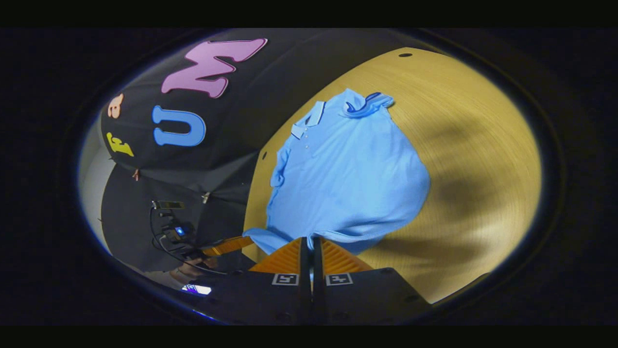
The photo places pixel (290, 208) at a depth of 349 mm.
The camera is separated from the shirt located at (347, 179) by 241 mm.
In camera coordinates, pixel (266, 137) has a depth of 838 mm.
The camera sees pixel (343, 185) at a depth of 242 mm.
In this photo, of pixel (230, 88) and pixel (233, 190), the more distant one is pixel (233, 190).
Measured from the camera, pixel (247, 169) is 946 mm away.
